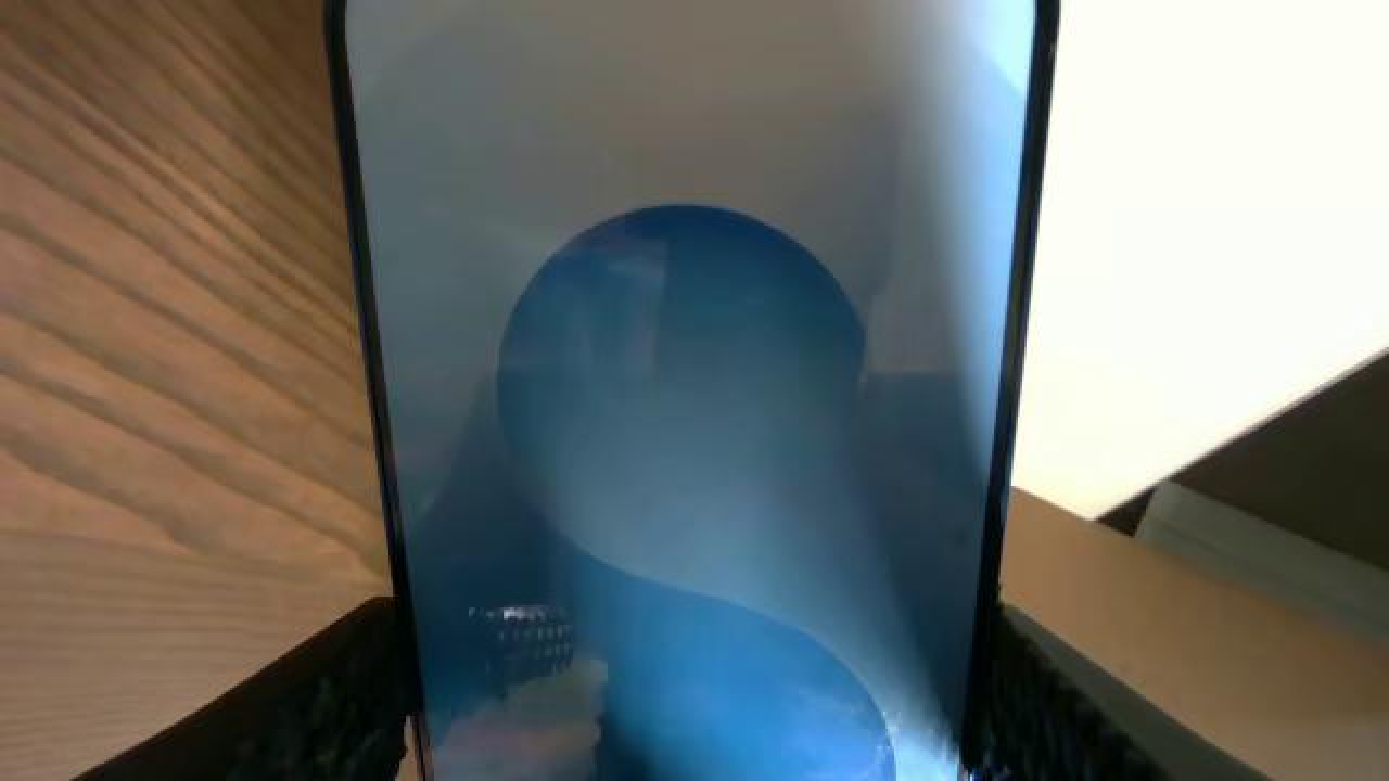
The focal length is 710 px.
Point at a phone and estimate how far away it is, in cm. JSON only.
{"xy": [691, 196], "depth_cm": 7.6}
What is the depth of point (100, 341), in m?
0.169
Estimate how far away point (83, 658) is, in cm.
20.1
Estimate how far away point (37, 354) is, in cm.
15.9
